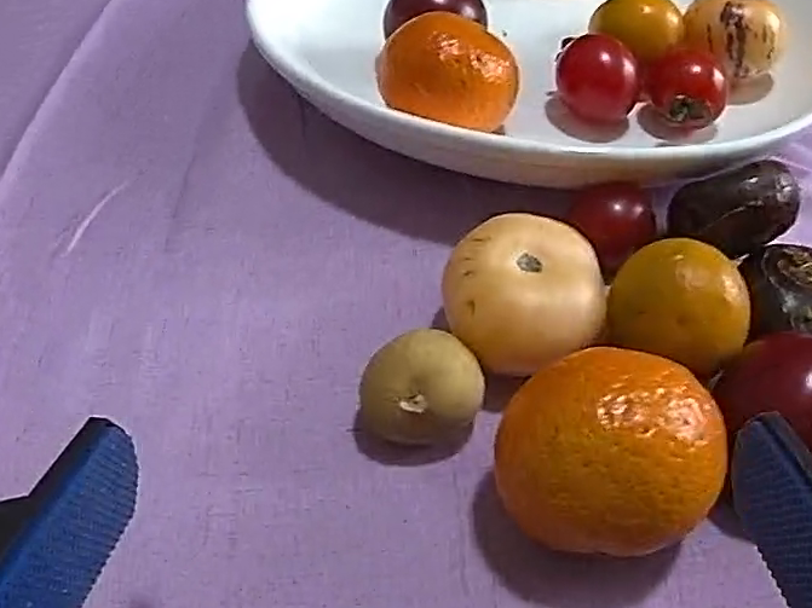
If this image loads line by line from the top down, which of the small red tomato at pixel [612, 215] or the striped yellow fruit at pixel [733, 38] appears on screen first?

the striped yellow fruit

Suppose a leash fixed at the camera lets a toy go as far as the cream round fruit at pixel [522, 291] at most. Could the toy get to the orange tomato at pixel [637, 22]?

no

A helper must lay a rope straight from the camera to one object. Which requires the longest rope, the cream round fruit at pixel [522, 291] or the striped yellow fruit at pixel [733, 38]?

the striped yellow fruit

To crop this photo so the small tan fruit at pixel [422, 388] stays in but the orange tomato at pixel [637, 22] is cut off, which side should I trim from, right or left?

right

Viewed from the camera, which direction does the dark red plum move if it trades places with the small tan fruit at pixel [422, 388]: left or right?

left

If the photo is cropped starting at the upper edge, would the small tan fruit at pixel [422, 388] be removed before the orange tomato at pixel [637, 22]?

no

